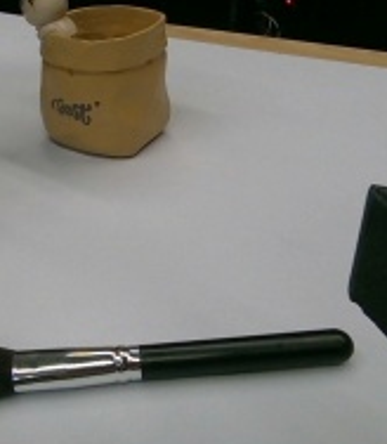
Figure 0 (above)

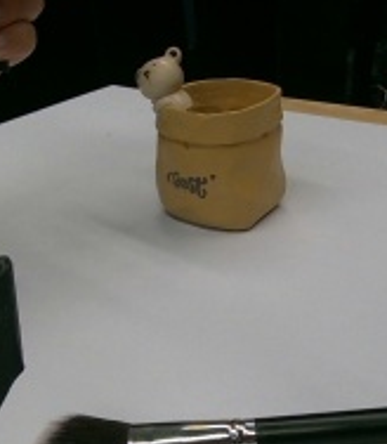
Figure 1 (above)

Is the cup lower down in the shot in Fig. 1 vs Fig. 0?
yes
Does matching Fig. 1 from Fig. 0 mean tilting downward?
no
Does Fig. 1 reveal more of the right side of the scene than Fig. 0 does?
no
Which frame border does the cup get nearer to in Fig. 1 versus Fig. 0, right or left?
right
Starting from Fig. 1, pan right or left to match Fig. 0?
right
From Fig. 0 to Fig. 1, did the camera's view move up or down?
up
